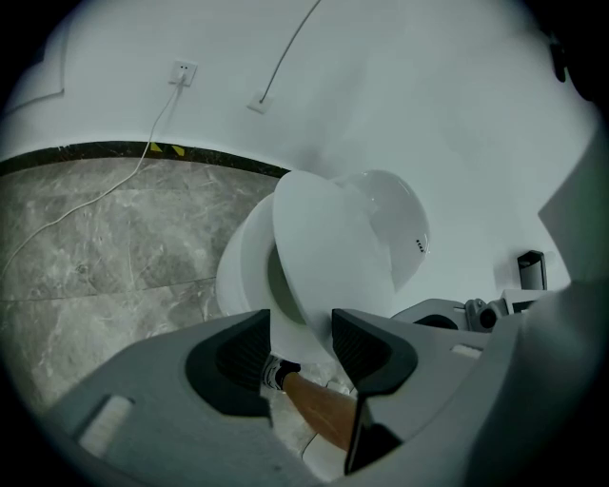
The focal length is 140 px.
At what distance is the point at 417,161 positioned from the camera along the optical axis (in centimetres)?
57.5

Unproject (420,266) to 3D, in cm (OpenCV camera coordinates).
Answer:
(39.0, 8.4, 40.9)

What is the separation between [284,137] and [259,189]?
34.6cm

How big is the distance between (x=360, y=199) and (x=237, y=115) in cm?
66.3

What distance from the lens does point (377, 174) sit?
1.403ft

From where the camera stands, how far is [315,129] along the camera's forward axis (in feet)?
2.342

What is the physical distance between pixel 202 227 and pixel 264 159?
558mm

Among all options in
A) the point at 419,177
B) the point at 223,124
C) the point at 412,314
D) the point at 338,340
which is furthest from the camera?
the point at 419,177

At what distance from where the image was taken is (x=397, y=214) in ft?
1.455

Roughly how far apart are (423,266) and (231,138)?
1.200 meters

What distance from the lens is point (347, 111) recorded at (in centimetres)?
62.9

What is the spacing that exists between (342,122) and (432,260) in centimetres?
92.2

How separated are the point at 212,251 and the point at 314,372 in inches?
28.07

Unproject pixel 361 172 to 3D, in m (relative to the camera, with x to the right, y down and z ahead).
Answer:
(0.185, -0.231, 0.432)

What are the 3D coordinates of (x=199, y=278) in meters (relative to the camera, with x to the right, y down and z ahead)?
(-0.397, 0.136, 0.459)

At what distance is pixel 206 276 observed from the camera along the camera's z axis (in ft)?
1.575

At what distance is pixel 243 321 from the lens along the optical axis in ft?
0.237

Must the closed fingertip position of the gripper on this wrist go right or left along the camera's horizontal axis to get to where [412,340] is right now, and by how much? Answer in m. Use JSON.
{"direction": "right", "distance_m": 0.037}

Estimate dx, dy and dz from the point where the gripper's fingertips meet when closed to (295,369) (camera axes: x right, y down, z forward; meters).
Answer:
(-0.045, 0.426, 0.323)

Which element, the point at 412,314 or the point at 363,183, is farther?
the point at 363,183

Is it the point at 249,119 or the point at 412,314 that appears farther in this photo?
the point at 249,119

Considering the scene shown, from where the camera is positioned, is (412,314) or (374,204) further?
(374,204)

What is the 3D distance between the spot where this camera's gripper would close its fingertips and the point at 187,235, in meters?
0.613

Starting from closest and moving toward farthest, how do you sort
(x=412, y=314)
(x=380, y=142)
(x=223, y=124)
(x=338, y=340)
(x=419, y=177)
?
(x=338, y=340)
(x=412, y=314)
(x=223, y=124)
(x=419, y=177)
(x=380, y=142)

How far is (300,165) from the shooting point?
38.52 inches

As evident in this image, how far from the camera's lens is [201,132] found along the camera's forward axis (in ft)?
1.603

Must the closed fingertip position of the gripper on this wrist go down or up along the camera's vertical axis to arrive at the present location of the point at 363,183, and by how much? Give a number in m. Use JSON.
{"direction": "up", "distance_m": 0.253}
